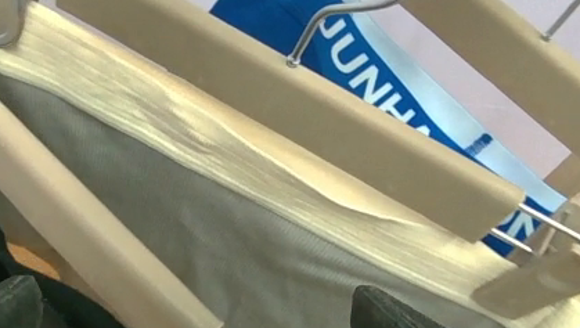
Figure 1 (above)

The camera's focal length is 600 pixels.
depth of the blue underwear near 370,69 33.5 cm.
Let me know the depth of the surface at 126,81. 22.9 cm.
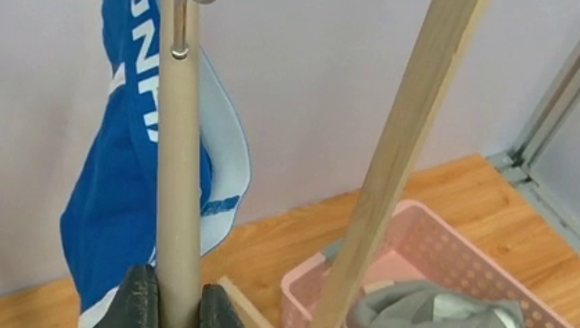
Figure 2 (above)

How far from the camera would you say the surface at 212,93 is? 16.4 cm.
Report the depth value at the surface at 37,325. 59.2 cm.
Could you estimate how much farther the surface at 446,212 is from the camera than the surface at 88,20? 37.1 cm.
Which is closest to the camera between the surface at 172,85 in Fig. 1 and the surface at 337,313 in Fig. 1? The surface at 172,85 in Fig. 1.
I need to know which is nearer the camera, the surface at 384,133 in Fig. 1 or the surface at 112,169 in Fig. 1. The surface at 384,133 in Fig. 1.
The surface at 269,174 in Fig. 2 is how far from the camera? 69.9 cm.
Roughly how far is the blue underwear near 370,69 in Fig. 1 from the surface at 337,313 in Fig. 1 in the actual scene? 13.4 cm.
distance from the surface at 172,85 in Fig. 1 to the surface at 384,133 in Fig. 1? 8.2 cm.
